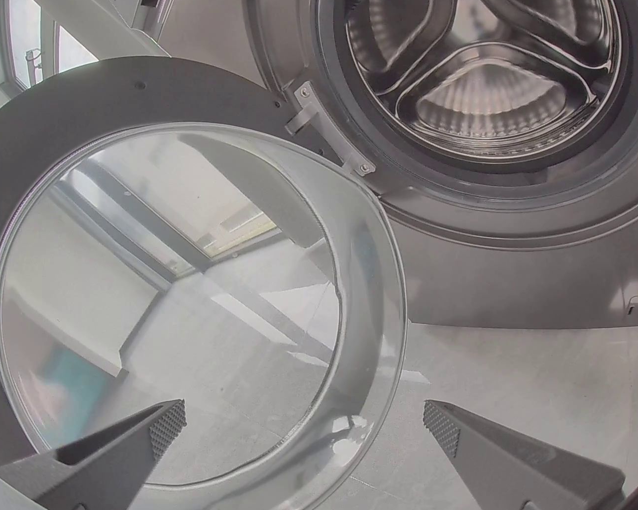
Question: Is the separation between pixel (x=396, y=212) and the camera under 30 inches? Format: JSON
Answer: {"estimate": true}

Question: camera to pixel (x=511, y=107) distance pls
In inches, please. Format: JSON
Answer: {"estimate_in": 14.9}

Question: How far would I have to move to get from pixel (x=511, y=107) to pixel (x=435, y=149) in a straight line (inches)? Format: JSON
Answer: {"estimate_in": 10.2}

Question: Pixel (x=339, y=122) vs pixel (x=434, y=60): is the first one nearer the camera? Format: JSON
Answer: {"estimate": true}

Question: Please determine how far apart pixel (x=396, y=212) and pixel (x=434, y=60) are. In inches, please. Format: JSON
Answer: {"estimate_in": 12.8}

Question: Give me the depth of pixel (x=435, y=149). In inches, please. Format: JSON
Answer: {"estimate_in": 12.0}

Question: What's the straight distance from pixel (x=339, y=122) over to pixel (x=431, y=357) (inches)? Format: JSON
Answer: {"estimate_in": 19.1}

